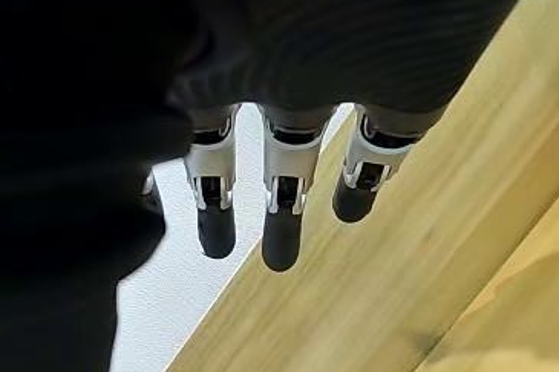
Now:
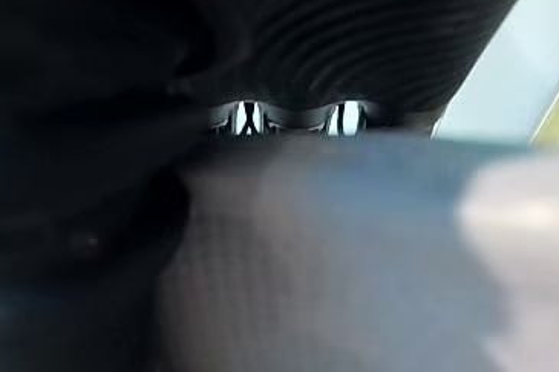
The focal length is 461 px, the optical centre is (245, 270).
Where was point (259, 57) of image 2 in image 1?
on the gripper
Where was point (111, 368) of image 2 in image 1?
on the gripper
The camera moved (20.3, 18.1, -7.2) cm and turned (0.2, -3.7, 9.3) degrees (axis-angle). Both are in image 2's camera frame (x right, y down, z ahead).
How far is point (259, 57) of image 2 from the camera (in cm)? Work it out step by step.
In image 1: it moves with the camera, so can't triangulate
Depth ≈ 6.1 cm
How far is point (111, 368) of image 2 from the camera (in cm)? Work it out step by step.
In image 1: it moves with the camera, so can't triangulate
Depth ≈ 6.5 cm
